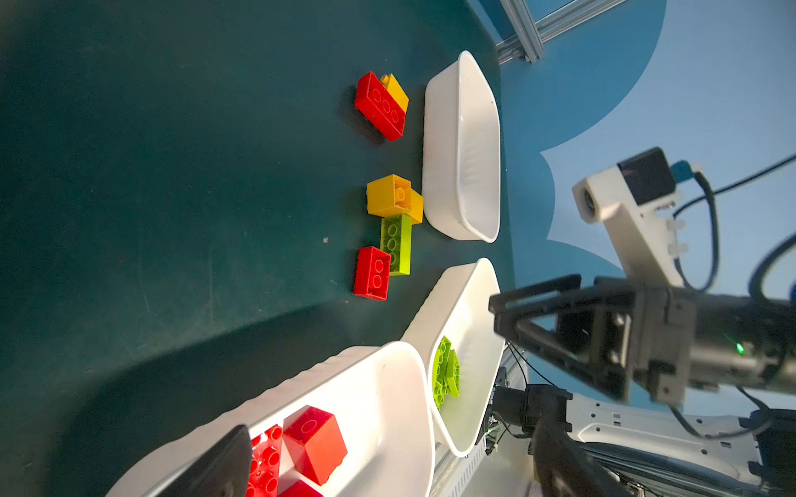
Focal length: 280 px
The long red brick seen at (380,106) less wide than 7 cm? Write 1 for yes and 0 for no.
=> 1
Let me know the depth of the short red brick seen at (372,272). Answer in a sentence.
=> The short red brick seen at (372,272) sits about 29.2 cm away.
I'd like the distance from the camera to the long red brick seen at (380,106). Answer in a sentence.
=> I'd say 30.2 cm.
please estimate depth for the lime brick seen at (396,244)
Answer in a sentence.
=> Its depth is about 31.5 cm.
